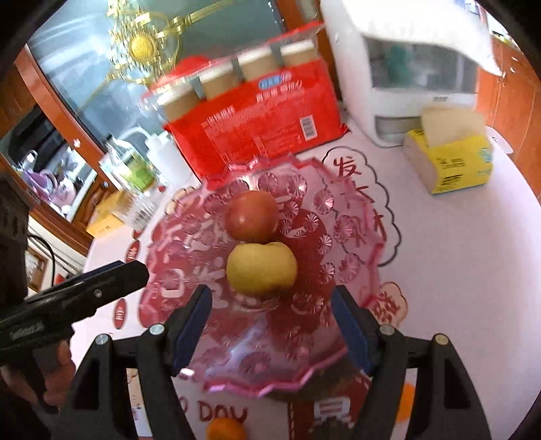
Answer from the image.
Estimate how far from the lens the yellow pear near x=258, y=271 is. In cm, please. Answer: 20 centimeters.
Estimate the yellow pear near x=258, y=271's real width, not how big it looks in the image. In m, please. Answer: Close to 0.07 meters.
